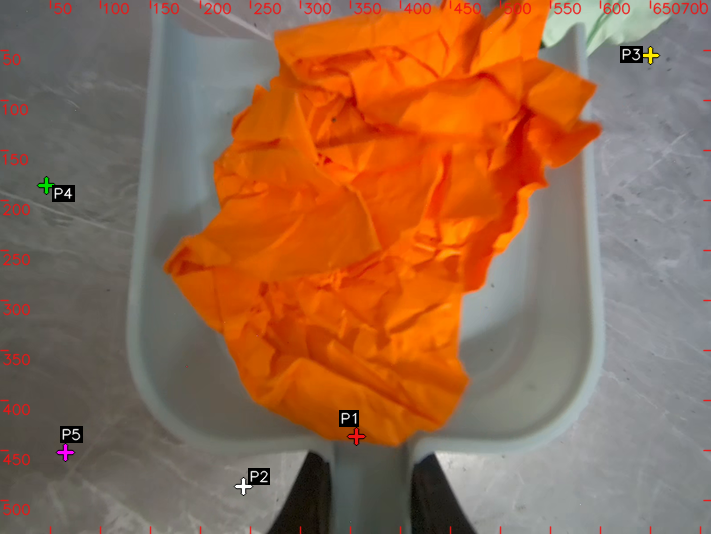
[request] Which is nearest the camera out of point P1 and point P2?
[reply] point P1
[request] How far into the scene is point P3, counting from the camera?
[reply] 16.0 cm
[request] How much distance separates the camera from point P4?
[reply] 14.5 cm
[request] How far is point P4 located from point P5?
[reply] 11.3 cm
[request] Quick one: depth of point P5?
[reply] 14.0 cm
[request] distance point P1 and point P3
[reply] 24.4 cm
